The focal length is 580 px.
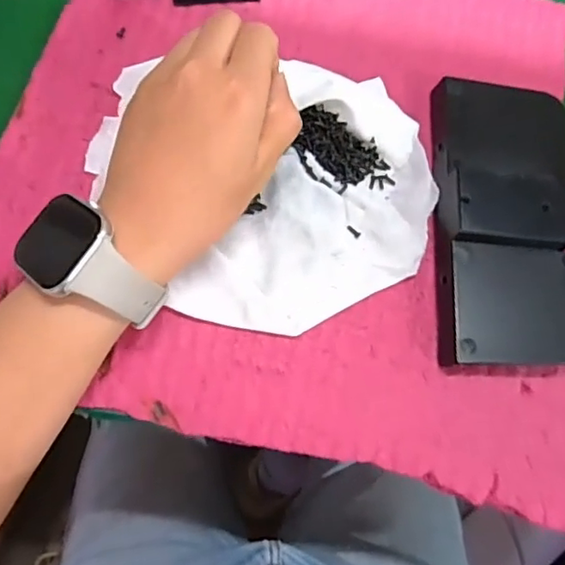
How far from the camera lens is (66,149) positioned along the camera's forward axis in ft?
1.02

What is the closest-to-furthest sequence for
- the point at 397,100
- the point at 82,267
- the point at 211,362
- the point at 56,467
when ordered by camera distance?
the point at 82,267, the point at 211,362, the point at 397,100, the point at 56,467

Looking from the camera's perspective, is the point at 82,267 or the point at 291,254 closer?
the point at 82,267

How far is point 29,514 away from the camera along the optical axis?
0.98 metres

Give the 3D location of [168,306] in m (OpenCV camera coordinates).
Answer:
(-0.059, 0.010, 0.292)

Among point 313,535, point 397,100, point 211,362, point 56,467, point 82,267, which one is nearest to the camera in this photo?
point 82,267

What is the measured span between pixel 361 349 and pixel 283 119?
124 mm

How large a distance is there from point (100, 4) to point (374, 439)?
0.29 meters

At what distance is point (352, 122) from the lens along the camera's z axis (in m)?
0.33

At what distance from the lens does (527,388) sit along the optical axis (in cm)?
31.5

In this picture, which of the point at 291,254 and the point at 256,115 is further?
the point at 291,254

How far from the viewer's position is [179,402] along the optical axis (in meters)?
0.29

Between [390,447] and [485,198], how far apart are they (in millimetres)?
137

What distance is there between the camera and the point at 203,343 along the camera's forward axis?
0.966ft

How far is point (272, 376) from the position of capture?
296mm

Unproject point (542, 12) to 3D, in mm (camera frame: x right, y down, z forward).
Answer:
(172, -183, 385)

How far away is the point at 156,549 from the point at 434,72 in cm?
43.9

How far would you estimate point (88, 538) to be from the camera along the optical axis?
51.7 cm

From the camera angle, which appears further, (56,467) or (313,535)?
(56,467)

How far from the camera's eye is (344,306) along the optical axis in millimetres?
306

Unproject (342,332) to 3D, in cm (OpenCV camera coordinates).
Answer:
(3.0, 2.4, 30.7)

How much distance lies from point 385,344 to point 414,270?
44 millimetres

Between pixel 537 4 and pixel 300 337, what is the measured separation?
282 mm
